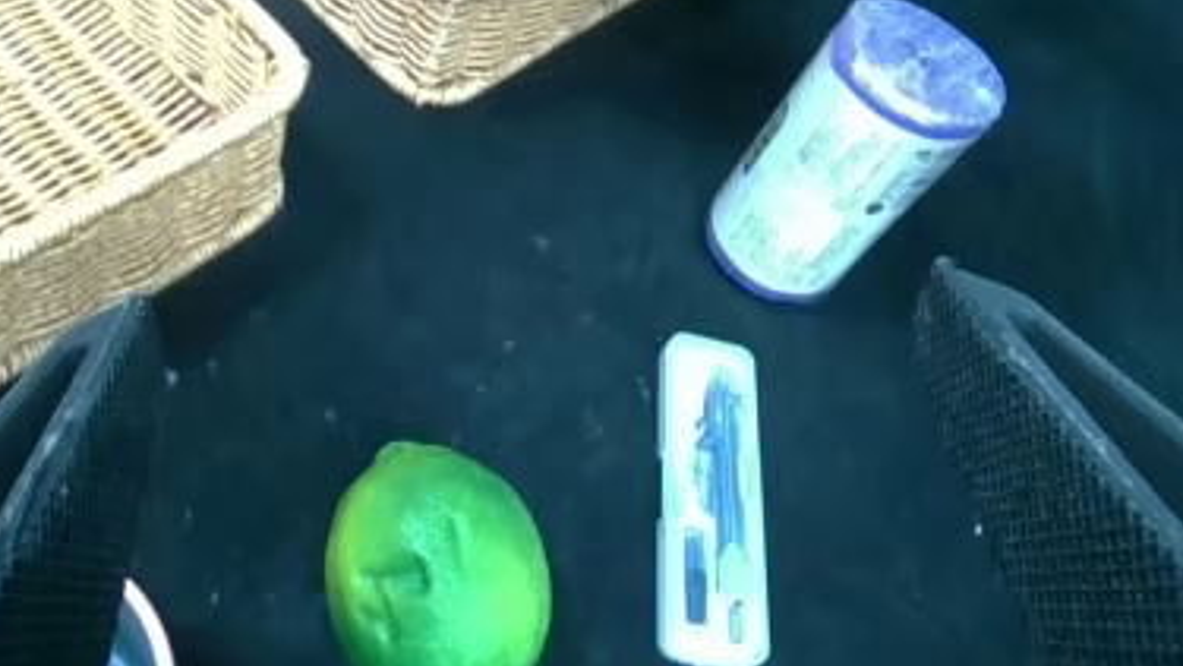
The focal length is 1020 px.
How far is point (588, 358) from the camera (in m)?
0.398
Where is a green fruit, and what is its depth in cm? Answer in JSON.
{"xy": [436, 579], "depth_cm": 27.6}
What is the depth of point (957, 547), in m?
0.394
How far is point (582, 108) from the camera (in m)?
0.467
